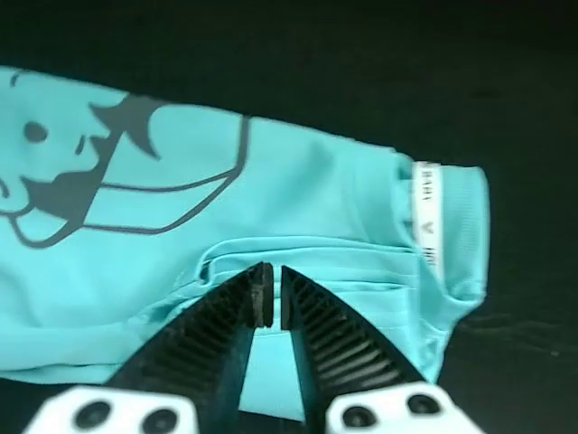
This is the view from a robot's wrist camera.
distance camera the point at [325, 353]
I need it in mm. It's 91 mm away.
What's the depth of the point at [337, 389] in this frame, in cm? I'd say 8.2 cm.
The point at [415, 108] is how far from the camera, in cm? About 19.2 cm from the camera.
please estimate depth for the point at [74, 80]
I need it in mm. Somewhere near 184 mm.
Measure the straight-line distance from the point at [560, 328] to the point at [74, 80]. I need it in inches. Estimated: 10.4 in.
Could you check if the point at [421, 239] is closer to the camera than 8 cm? no
